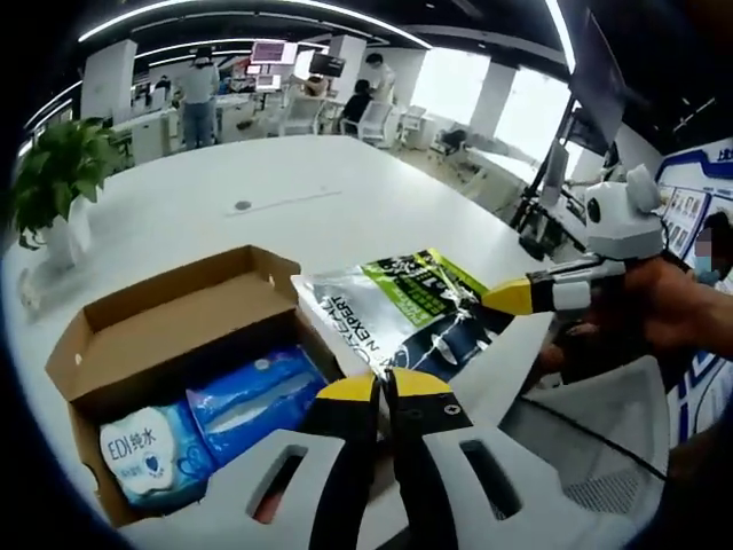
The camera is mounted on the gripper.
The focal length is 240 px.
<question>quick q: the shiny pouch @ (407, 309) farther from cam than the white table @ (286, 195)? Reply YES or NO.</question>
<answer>NO</answer>
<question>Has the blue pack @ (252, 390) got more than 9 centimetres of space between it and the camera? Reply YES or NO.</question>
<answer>YES</answer>
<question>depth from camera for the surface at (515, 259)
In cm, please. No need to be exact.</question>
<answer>Roughly 56 centimetres</answer>
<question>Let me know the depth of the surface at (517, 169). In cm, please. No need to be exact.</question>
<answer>Roughly 218 centimetres</answer>
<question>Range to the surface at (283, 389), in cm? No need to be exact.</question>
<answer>Roughly 18 centimetres</answer>
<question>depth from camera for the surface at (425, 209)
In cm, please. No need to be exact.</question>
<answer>Roughly 64 centimetres</answer>
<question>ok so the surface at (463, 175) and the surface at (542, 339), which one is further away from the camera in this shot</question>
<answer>The surface at (463, 175)</answer>
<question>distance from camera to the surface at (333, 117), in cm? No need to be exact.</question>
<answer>Roughly 371 centimetres</answer>
